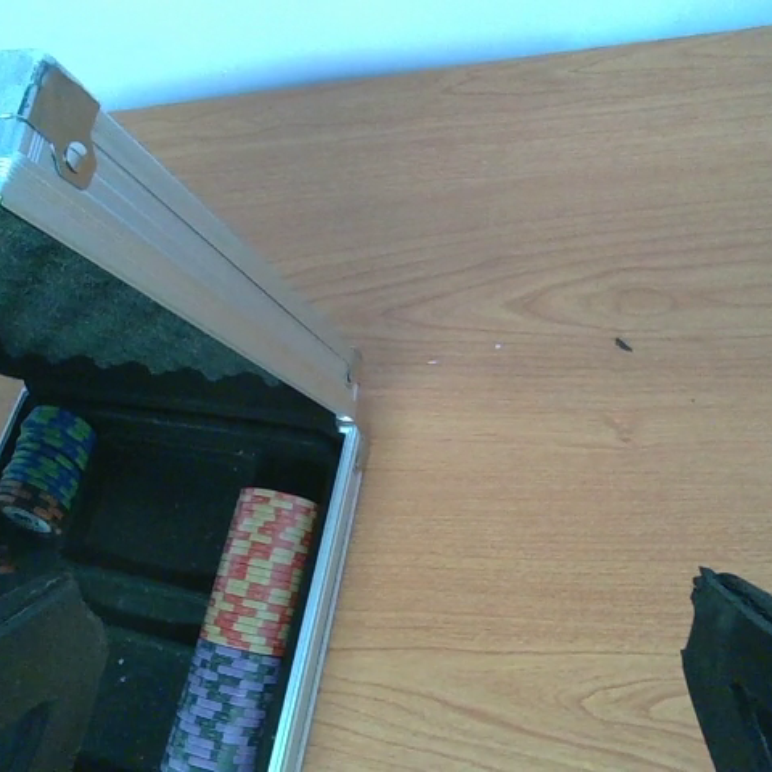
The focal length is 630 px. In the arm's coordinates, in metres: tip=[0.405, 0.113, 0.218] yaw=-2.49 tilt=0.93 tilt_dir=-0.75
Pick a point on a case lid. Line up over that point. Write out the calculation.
Case lid: pixel (39, 253)
Where the gripper would land: (493, 665)
Gap right in the image ≈ -0.113 m
Gap up in the image ≈ 0.104 m
Image right, in the arm's axes = (cos(yaw), sin(yaw)) = (cos(-2.49), sin(-2.49)) = (-0.795, -0.606)
Image up, in the arm's axes = (-sin(yaw), cos(yaw)) = (0.606, -0.795)
Move = gap right * image right + gap up * image up = -0.113 * (-0.795, -0.606) + 0.104 * (0.606, -0.795) = (0.153, -0.014) m
Target = tip + move = (0.405, 0.113) + (0.153, -0.014) = (0.558, 0.099) m
Length of the move = sqrt(0.153^2 + (-0.014)^2) = 0.154 m
Lined up to begin with (within 0.02 m)? 0.154 >= 0.02, so no
